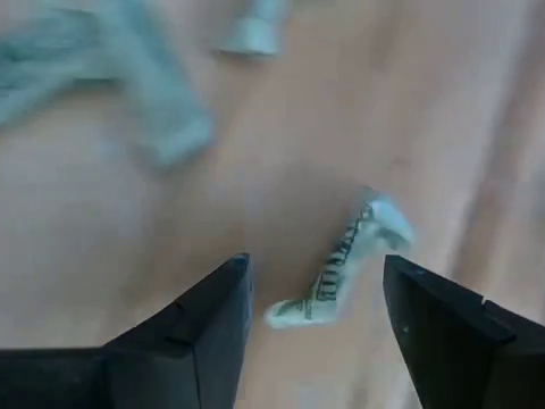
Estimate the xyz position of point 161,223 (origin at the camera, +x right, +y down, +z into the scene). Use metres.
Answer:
(-0.032, 0.005, 0.109)

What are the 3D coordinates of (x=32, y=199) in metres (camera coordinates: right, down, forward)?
(-0.066, -0.001, 0.103)

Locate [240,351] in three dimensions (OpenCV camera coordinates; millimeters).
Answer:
(-8, 37, 92)

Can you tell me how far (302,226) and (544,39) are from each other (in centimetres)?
13.7

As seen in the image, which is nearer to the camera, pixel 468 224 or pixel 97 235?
pixel 97 235

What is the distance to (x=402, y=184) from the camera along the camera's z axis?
0.128 meters

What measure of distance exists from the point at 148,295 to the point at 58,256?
2.6 cm

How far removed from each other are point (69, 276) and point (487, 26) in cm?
17.6

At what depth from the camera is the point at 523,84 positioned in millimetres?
146

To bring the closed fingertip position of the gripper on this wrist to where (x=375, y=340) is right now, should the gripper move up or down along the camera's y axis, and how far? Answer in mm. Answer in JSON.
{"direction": "down", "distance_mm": 25}

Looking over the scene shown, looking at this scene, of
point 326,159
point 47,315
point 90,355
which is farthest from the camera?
point 326,159

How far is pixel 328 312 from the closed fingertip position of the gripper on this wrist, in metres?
0.017

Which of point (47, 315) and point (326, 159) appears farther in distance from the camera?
point (326, 159)

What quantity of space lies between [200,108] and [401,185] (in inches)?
2.85

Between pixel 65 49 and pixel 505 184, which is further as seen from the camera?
pixel 505 184

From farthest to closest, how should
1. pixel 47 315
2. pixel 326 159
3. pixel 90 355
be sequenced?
pixel 326 159
pixel 47 315
pixel 90 355

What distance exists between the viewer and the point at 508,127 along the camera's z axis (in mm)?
141

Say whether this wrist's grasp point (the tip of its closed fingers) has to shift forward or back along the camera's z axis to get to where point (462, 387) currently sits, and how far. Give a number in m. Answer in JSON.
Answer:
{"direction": "back", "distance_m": 0.042}

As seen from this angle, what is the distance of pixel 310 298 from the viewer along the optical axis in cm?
11.5

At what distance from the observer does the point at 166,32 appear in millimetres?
117

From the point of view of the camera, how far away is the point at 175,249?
0.109m

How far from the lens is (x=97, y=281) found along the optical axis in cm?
10.3

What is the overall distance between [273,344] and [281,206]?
0.042m

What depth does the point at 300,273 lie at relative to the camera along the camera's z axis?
0.116m

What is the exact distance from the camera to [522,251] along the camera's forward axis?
0.135 metres

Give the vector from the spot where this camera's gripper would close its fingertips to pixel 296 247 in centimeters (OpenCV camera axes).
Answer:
(-0.7, -0.5, 0.8)
